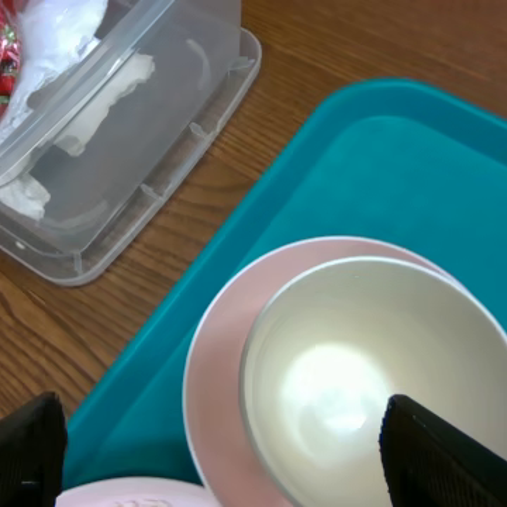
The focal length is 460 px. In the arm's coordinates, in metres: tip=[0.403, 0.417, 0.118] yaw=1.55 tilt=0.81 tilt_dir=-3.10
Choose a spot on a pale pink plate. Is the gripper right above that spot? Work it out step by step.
Pale pink plate: at (233, 473)
Where the gripper would land: (235, 424)
Offset right in the image ≈ -0.001 m
Offset up in the image ≈ -0.016 m
Image right, in the arm's axes = (cos(yaw), sin(yaw)) = (cos(1.55), sin(1.55)) = (0.021, 1.000)
Image up, in the arm's axes = (-sin(yaw), cos(yaw)) = (-1.000, 0.021)
Move = offset right * image right + offset up * image up = -0.001 * (0.021, 1.000) + (-0.016) * (-1.000, 0.021) = (0.016, -0.001) m
Target = tip + move = (0.403, 0.417) + (0.016, -0.001) = (0.419, 0.416) m
Distance to move = sqrt(0.016^2 + (-0.001)^2) = 0.016 m
Lined up (within 0.02 m)? 0.016 < 0.02, so yes
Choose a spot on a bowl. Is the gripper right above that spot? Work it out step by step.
Bowl: at (392, 309)
Where the gripper would land: (235, 424)
Offset right in the image ≈ 0.055 m
Offset up in the image ≈ 0.037 m
Image right, in the arm's axes = (cos(yaw), sin(yaw)) = (cos(1.55), sin(1.55)) = (0.021, 1.000)
Image up, in the arm's axes = (-sin(yaw), cos(yaw)) = (-1.000, 0.021)
Move = offset right * image right + offset up * image up = 0.055 * (0.021, 1.000) + 0.037 * (-1.000, 0.021) = (-0.036, 0.056) m
Target = tip + move = (0.403, 0.417) + (-0.036, 0.056) = (0.367, 0.473) m
Distance to move = sqrt((-0.036)^2 + 0.056^2) = 0.067 m
Lined up (within 0.02 m)? 0.067 >= 0.02, so no
